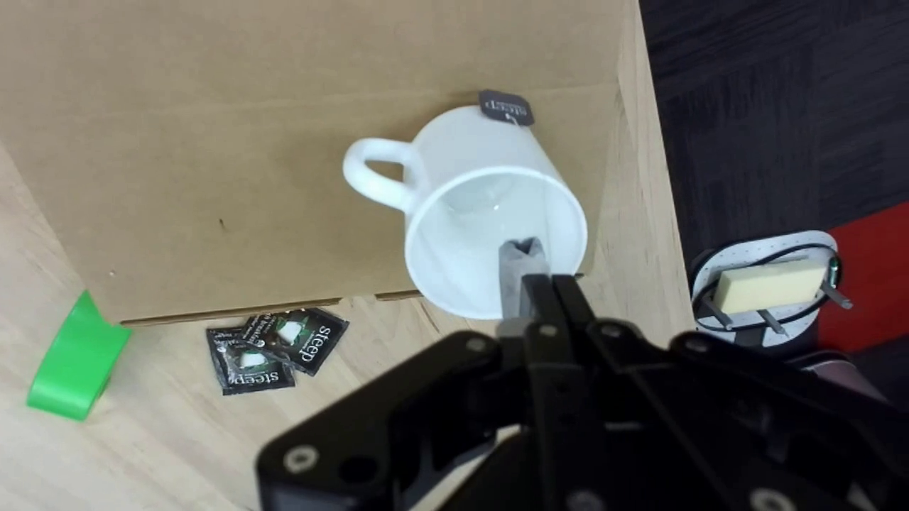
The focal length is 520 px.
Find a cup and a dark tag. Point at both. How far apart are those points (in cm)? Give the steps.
Cup: at (481, 194), depth ~ 28.5 cm
Dark tag: at (506, 107), depth ~ 26.3 cm
Difference across the image ~ 4.3 cm
Depth difference = 28.5 - 26.3 = 2.2 cm
Distance = sqrt(difference across the image**2 + depth difference**2) = sqrt(4.3**2 + 2.2**2) = 4.8 cm
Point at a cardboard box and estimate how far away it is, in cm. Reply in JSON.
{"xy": [187, 107], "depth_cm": 26.3}
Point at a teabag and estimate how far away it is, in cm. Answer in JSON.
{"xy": [247, 373], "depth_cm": 47.0}
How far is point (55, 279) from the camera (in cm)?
40.3
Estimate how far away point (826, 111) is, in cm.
138.8
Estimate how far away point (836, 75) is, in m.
1.335
